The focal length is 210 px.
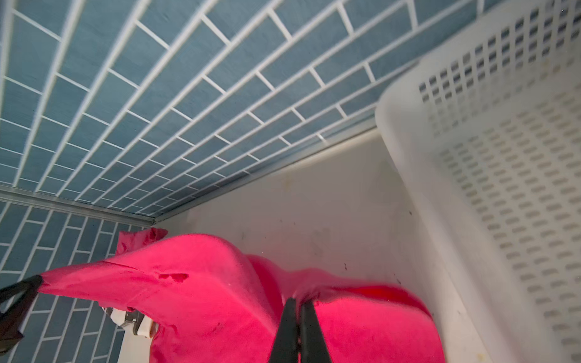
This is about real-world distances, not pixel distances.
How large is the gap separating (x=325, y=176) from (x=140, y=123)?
0.339 m

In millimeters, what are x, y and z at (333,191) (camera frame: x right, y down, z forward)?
(75, 17, 356)

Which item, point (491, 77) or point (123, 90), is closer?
point (491, 77)

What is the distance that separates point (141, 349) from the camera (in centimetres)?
56.9

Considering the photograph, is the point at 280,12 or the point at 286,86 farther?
the point at 286,86

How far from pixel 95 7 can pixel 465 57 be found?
38.0 centimetres

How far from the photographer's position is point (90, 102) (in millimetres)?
341

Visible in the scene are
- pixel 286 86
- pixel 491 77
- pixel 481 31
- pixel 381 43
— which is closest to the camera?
pixel 481 31

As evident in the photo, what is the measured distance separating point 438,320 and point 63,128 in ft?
2.081

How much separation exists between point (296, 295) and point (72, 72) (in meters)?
0.402

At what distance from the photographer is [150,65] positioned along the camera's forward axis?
28.7 centimetres

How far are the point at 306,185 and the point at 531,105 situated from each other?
302mm

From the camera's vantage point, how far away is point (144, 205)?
72.4cm

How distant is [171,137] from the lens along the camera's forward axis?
415mm

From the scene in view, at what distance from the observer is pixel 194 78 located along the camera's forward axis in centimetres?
30.3

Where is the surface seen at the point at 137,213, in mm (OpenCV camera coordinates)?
(-564, 110, 788)

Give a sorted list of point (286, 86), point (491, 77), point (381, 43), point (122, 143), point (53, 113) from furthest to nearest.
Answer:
1. point (122, 143)
2. point (53, 113)
3. point (286, 86)
4. point (381, 43)
5. point (491, 77)

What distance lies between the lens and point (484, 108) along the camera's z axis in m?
0.241

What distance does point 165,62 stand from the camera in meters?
0.284

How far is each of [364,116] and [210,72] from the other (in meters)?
0.257

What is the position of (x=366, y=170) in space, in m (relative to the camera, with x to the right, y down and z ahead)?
(0.121, -0.015, 0.332)

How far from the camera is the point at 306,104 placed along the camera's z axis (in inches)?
13.70

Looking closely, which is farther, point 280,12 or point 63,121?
point 63,121
